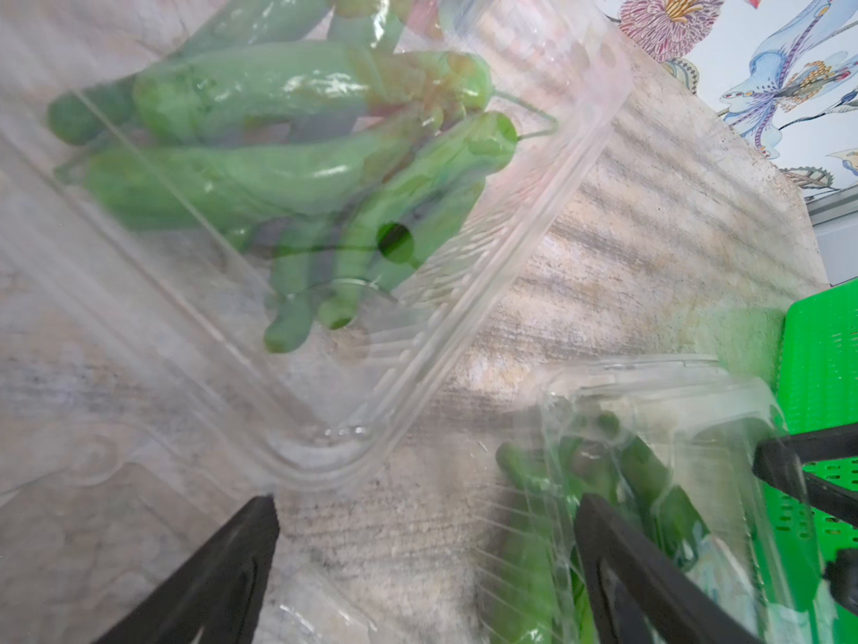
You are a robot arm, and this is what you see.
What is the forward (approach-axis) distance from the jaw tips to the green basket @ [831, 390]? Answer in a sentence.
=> The forward offset of the green basket @ [831, 390] from the gripper's fingertips along the approach axis is 15.4 cm.
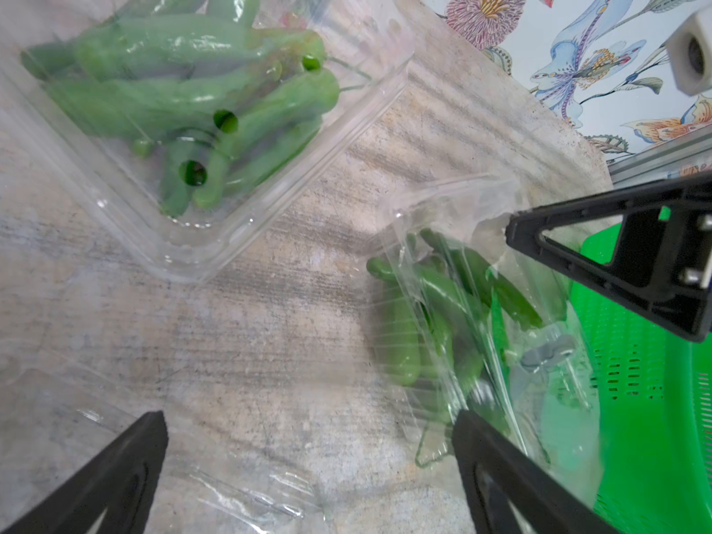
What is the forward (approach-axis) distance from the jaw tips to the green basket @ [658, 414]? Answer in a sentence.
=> The forward offset of the green basket @ [658, 414] from the gripper's fingertips along the approach axis is 6.2 cm.
